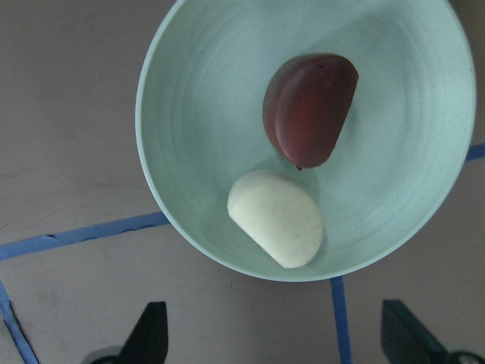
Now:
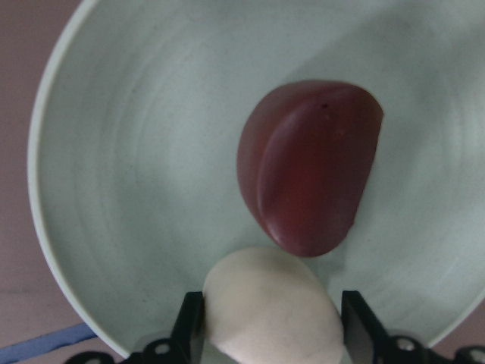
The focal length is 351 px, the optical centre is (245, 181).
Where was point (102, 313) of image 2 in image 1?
[165, 198]
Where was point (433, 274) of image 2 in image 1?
[394, 205]
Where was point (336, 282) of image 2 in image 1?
[324, 206]
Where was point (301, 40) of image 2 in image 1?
[312, 28]
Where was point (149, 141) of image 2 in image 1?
[206, 87]
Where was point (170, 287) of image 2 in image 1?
[208, 193]
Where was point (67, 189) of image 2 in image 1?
[154, 111]
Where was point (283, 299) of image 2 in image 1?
[285, 196]
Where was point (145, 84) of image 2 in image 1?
[208, 48]
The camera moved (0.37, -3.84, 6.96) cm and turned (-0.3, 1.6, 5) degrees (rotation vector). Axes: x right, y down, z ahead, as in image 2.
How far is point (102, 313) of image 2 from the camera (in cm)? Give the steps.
In image 1: (165, 198)
Lens distortion: small
Corrected for the turn = (165, 198) rotated by (0.3, -1.6, -5) degrees = (156, 204)
Disparity in y = 204 − 313 = -109 px
Pixels from centre = 204 − 181 = 23 px
Depth = (focal length × move down − pixels from centre × move ahead) / disparity = (351 × (-3.84) − 23 × 6.96) / (-109) = (-1347.84 − 160.08) / (-109) = -1507.92 / (-109) = 13.8 cm
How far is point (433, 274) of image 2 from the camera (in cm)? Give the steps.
In image 1: (394, 205)
Lens distortion: small
Corrected for the turn = (394, 205) rotated by (0.3, -1.6, -5) degrees = (384, 190)
Disparity in y = 190 − 274 = -84 px
Pixels from centre = 190 − 181 = 9 px
Depth = (focal length × move down − pixels from centre × move ahead) / disparity = (351 × (-3.84) − 9 × 6.96) / (-84) = (-1347.84 − 62.64) / (-84) = -1410.48 / (-84) = 16.8 cm
